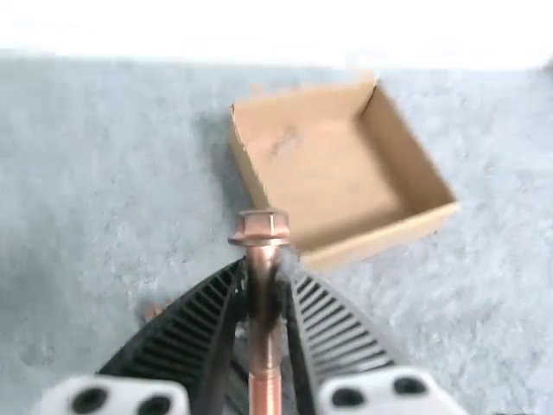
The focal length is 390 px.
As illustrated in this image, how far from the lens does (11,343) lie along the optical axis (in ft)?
0.900

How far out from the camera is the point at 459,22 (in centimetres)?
44.8

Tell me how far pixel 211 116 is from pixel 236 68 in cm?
7.6

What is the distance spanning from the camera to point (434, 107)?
1.504 feet

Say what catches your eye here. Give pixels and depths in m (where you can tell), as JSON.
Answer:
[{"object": "copper bolt", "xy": [259, 232]}, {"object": "cardboard box", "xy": [392, 228], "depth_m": 0.308}]

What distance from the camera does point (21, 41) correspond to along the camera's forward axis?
396mm

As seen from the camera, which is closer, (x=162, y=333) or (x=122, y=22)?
(x=162, y=333)

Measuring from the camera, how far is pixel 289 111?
37.3cm

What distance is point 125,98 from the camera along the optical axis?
39.5 cm

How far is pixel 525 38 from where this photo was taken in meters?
0.480

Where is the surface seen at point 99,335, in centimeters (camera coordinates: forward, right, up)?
(28.5, -12.9, -9.4)

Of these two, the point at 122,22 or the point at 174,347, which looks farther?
the point at 122,22

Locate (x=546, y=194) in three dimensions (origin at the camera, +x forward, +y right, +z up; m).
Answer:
(0.418, 0.290, 0.013)

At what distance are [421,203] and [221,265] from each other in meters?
0.196

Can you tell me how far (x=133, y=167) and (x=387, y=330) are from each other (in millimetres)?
264

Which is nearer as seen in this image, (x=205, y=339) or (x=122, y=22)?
(x=205, y=339)

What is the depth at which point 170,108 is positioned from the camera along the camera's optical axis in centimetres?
39.9

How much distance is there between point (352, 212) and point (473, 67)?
0.965 ft
